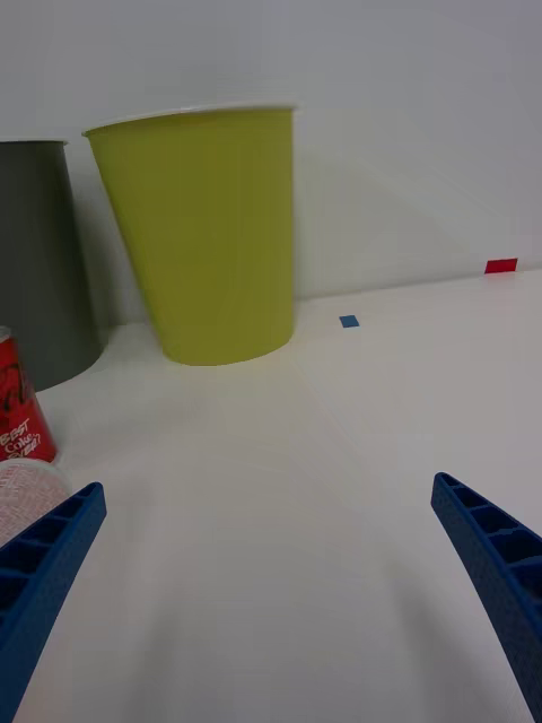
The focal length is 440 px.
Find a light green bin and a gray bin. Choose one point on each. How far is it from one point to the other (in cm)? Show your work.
Light green bin: at (204, 233), depth ≈ 39.2 cm
Gray bin: at (40, 260), depth ≈ 41.7 cm
Gap across the image ≈ 16.1 cm
Depth gap = 41.7 - 39.2 = 2.5 cm
Straight-line distance = √(gap across the image² + depth gap²) = √(16.1² + 2.5²) = 16.3 cm
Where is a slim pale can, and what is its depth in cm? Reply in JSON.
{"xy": [23, 491], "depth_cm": 22.9}
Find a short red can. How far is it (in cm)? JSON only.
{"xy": [20, 404], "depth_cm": 30.1}
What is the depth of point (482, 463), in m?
0.283
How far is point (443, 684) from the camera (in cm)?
17.3
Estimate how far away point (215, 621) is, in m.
0.207
